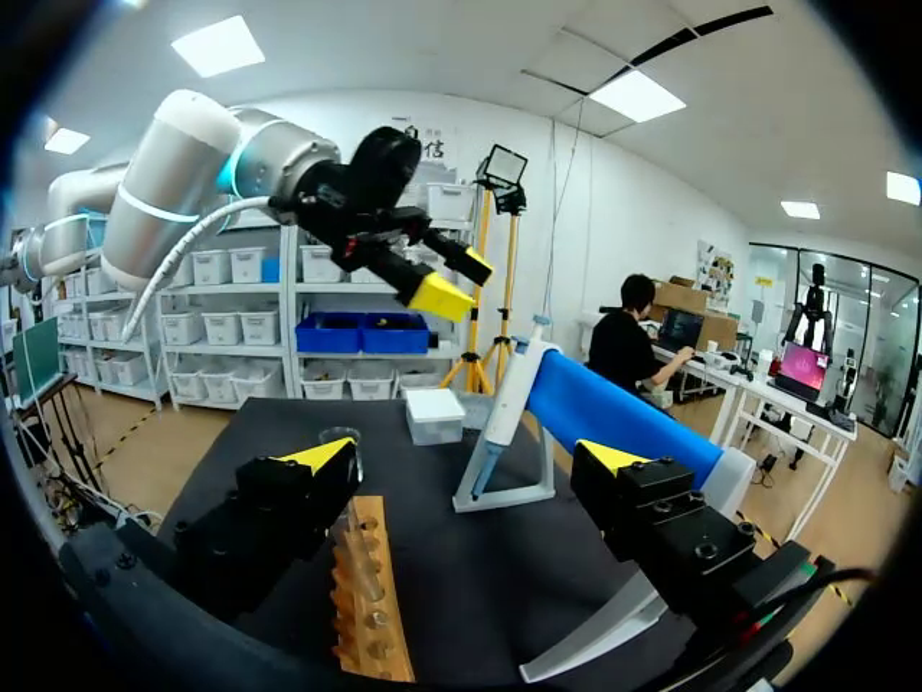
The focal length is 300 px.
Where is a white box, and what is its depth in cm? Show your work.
Position in the image: (434, 415)
Endpoints: (406, 417), (464, 417)
Apparent size = 464 - 406 = 58 px
Physical size ≈ 11.2 cm
Distance from the camera = focal length * physical size / apparent size = 300 * 11.2 / 58 = 57.9 cm
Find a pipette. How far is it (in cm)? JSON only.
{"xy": [504, 411], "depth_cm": 31.0}
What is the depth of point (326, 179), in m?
0.207
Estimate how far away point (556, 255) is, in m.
2.606
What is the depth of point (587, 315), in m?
2.425
